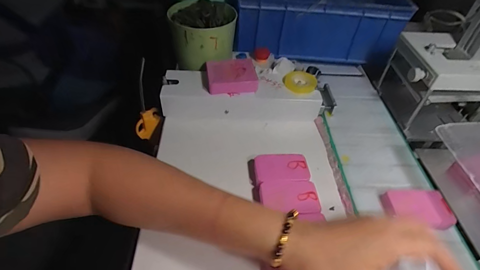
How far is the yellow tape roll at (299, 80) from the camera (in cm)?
48.8
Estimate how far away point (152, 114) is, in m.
0.48
